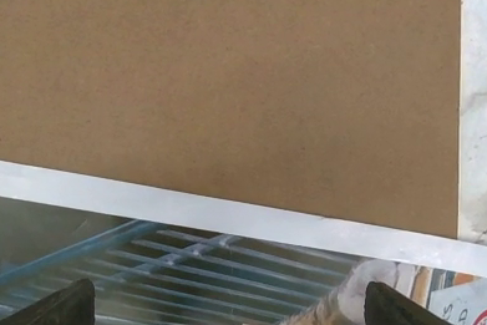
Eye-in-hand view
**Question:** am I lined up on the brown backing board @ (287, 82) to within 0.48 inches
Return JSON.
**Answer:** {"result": false}

